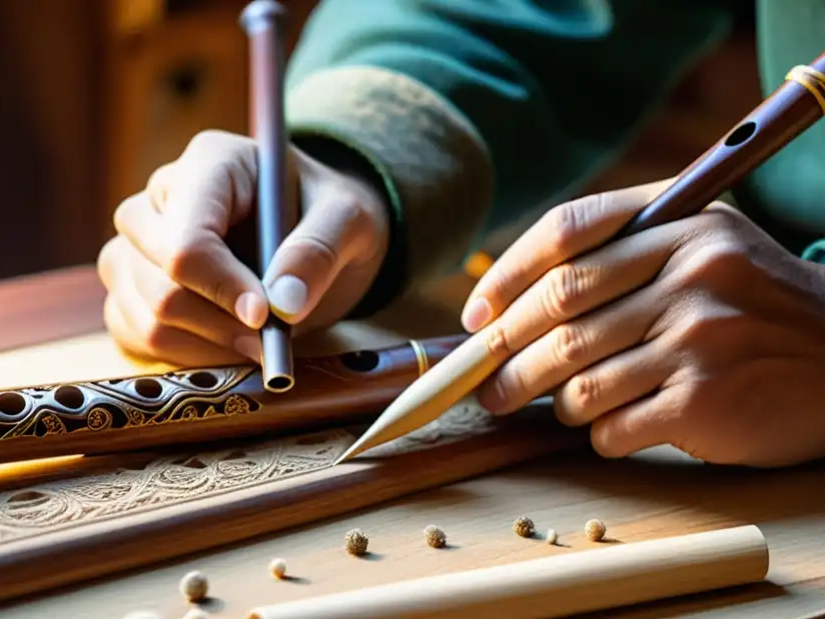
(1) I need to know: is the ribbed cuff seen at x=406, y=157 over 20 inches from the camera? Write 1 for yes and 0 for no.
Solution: 1
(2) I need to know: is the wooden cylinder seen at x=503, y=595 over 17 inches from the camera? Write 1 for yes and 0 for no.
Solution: 1
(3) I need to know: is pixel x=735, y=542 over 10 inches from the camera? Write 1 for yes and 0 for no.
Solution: 1
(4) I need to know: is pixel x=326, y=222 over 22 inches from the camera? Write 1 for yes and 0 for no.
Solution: 1
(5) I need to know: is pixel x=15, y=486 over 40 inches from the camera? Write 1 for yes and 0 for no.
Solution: 0
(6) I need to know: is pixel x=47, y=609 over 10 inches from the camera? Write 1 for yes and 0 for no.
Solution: 1
